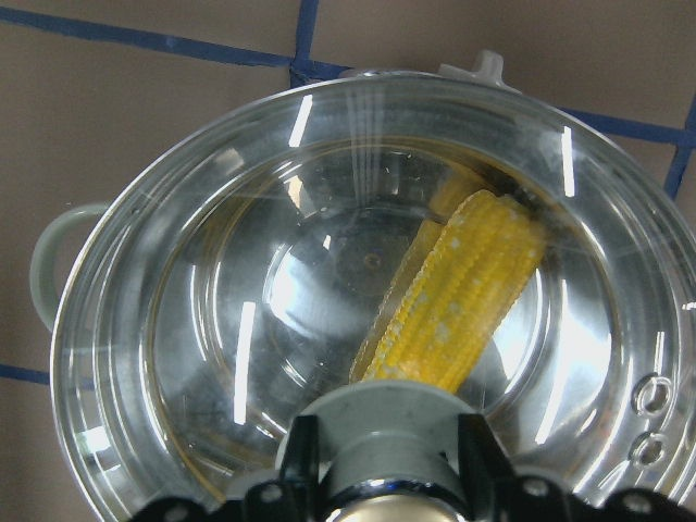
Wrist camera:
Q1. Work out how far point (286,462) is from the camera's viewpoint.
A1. approximately 126 millimeters

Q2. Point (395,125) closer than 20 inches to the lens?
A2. yes

